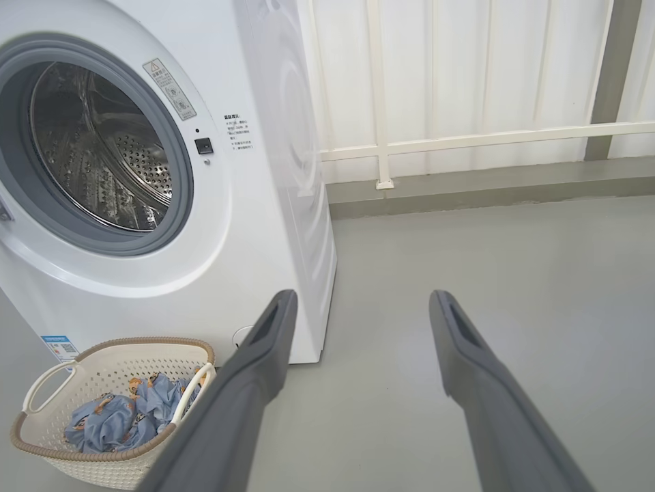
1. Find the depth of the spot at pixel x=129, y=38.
~16.9 inches
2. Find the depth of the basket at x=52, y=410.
~22.7 inches
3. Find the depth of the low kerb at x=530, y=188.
~47.3 inches
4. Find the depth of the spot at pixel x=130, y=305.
~25.3 inches
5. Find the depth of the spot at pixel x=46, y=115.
~24.2 inches
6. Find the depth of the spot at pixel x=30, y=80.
~20.4 inches
